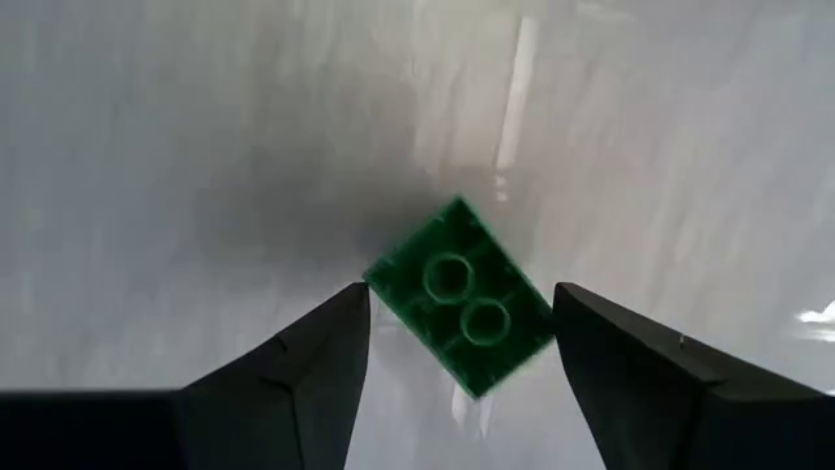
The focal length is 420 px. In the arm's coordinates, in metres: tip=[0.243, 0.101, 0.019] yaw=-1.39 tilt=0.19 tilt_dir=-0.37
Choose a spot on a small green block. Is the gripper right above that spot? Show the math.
Small green block: at (459, 299)
Where the gripper would land: (457, 305)
Error right in the picture ≈ 0.000 m
Error up in the picture ≈ 0.003 m
Picture right, in the arm's axes = (cos(yaw), sin(yaw)) = (cos(-1.39), sin(-1.39)) = (0.180, -0.984)
Picture up, in the arm's axes = (-sin(yaw), cos(yaw)) = (0.984, 0.180)
Move = error right × picture right + error up × picture up = 0.000 × (0.180, -0.984) + 0.003 × (0.984, 0.180) = (0.003, 0.001) m
Goal = tip + move = (0.243, 0.101) + (0.003, 0.001) = (0.246, 0.102) m
Length of the move = √(0.003² + 0.001²) = 0.003 m
Lined up (within 0.02 m)? 0.003 < 0.02, so yes
